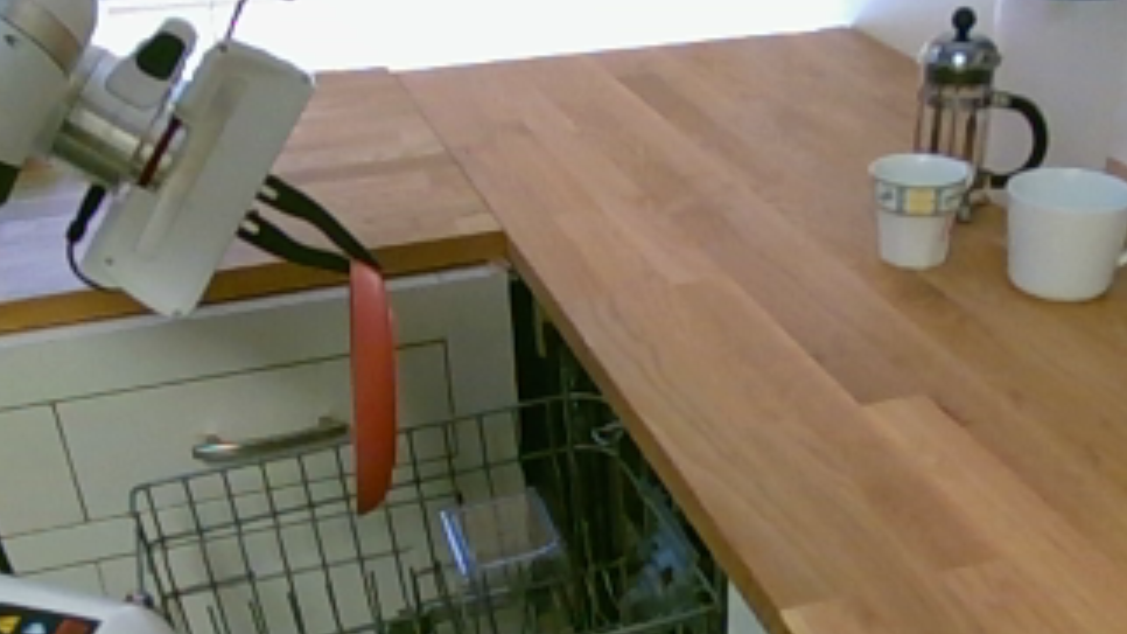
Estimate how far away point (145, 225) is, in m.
0.955
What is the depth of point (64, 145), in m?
0.906
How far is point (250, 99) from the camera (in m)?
0.946
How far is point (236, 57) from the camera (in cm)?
93.2
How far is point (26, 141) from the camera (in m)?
0.825
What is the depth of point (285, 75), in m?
0.946
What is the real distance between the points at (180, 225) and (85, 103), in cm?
9.9
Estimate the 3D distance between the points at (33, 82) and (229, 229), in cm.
17.8
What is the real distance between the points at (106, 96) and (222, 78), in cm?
7.7
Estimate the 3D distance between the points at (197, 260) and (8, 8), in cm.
21.4
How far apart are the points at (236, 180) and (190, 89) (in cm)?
6.6
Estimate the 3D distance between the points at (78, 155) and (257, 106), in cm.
12.1
